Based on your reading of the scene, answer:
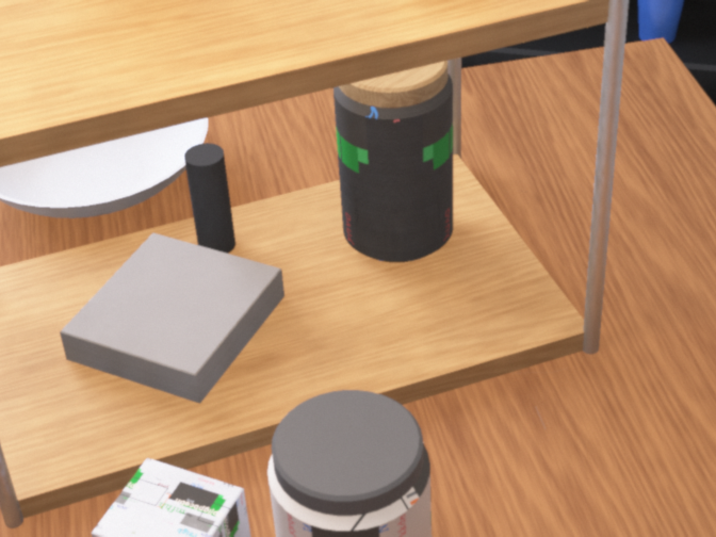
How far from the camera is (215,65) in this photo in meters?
0.704

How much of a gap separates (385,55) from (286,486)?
0.225m

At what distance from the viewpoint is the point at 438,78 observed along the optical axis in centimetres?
87.7

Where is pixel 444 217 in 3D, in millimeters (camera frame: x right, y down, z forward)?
(59, -35, 946)

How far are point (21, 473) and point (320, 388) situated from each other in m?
0.188

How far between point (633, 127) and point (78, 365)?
48.2 centimetres

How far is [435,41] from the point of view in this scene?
2.353ft

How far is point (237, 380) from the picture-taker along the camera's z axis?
34.42 inches

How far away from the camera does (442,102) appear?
2.909 feet

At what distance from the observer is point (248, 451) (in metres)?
0.849

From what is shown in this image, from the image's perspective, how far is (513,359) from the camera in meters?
0.885

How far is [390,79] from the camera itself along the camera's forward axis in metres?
0.874

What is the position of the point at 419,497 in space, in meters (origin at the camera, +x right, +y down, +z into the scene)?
(0.031, 0.116, 0.701)

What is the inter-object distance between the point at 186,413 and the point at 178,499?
0.103 m

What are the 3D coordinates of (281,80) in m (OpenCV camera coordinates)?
(-0.038, -0.095, 0.698)

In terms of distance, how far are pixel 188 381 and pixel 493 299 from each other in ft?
0.700

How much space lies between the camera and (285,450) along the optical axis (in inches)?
27.68
